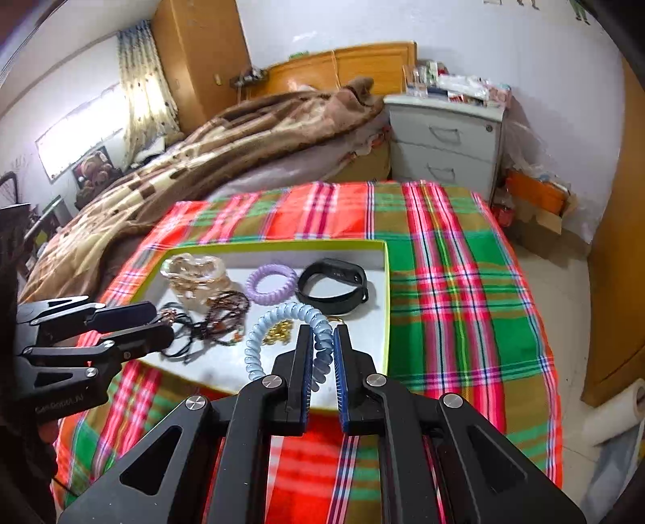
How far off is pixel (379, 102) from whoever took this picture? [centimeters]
Depth: 73.1 cm.
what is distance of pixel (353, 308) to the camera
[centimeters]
Approximately 20.7 cm.
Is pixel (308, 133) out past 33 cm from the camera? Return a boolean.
true
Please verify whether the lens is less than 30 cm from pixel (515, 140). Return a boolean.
false
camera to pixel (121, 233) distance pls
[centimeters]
That's 42.4 cm.
